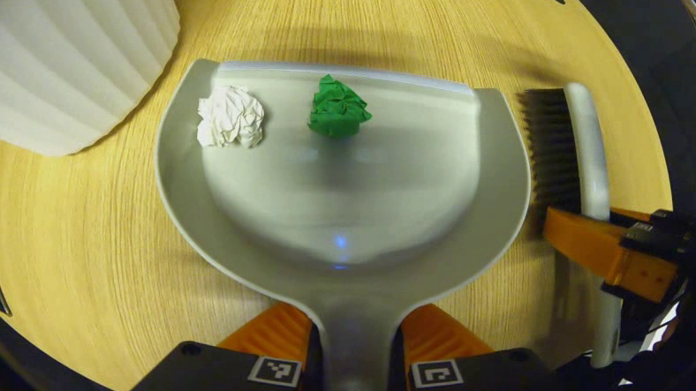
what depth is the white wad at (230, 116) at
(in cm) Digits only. 15
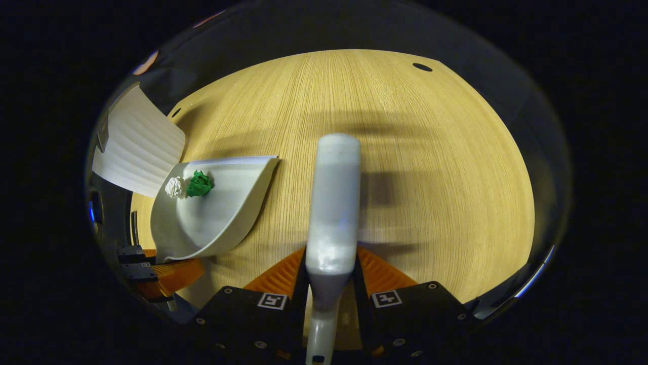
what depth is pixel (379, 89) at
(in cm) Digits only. 21
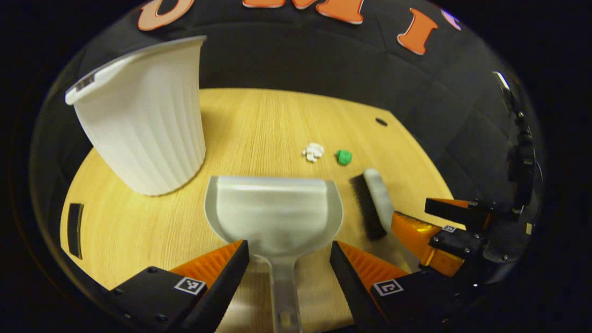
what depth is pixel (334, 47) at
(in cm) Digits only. 38
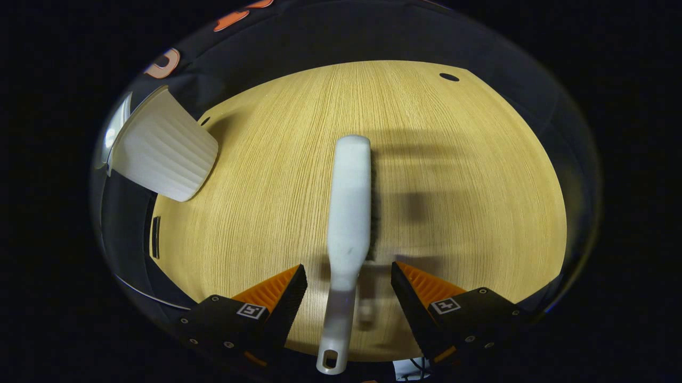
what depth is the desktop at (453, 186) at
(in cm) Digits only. 17
